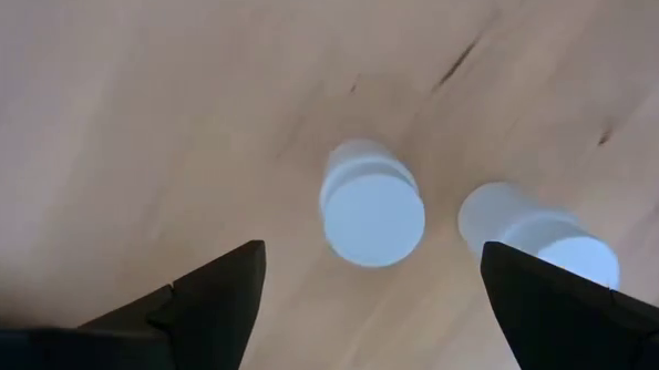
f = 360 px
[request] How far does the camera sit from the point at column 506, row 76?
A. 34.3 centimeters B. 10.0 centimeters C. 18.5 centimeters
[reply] C
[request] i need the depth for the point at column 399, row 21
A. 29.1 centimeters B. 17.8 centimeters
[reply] B
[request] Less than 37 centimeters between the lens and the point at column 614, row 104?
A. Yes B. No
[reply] A
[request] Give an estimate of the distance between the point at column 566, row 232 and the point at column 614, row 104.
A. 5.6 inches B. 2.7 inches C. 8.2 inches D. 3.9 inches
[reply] D
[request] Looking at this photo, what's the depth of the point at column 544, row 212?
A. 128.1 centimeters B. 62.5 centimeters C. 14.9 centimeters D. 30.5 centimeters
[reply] C
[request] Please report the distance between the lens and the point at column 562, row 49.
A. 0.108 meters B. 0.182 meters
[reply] B
